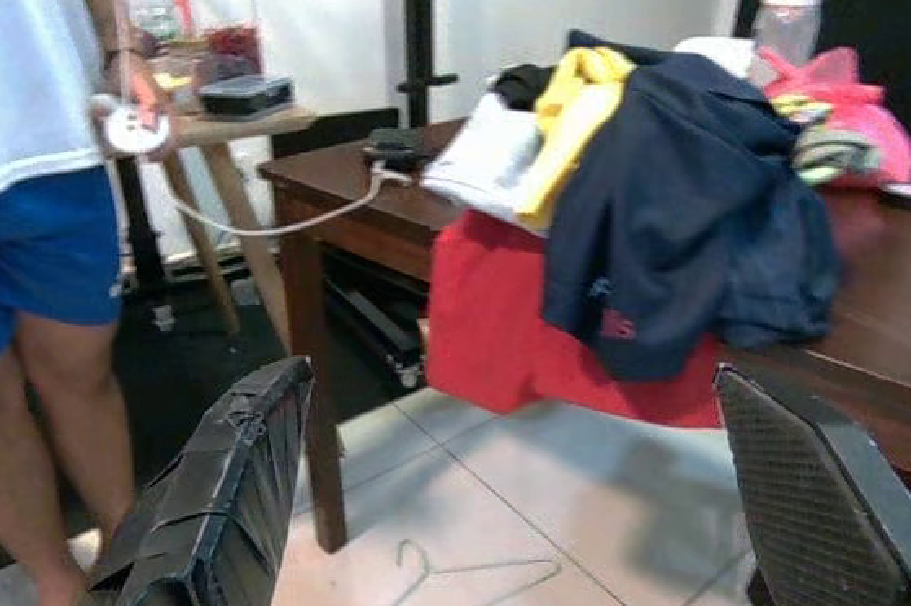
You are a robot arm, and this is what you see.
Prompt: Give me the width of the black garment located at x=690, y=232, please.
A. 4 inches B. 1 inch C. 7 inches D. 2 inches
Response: C.

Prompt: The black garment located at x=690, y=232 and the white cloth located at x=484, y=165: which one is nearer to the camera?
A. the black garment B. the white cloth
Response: A.

